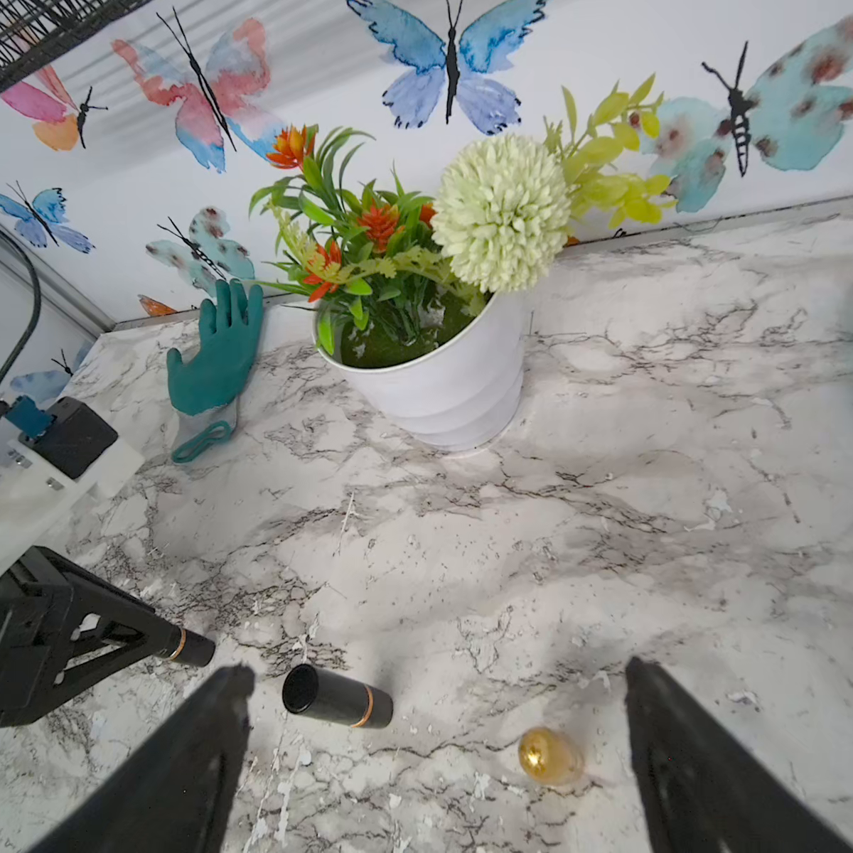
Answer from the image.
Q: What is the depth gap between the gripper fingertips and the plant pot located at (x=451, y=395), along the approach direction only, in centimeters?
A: 19.0 cm.
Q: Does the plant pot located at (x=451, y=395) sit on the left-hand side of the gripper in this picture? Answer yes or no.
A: No.
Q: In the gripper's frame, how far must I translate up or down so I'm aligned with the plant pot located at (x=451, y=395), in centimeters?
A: Down 2.1 cm.
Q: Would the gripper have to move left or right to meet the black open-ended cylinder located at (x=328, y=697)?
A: Left.
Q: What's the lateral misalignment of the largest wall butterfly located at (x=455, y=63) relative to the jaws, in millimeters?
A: Right 20 mm.
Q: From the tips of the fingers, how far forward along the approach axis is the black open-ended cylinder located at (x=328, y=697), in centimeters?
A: 8.3 cm.
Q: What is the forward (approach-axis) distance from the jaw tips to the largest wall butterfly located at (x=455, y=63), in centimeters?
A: 36.2 cm.
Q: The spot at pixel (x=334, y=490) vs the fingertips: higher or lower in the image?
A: Higher.
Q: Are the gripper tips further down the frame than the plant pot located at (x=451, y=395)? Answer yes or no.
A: Yes.
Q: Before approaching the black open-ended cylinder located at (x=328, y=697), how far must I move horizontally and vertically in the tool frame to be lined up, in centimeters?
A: Left 4.6 cm and down 11.8 cm.
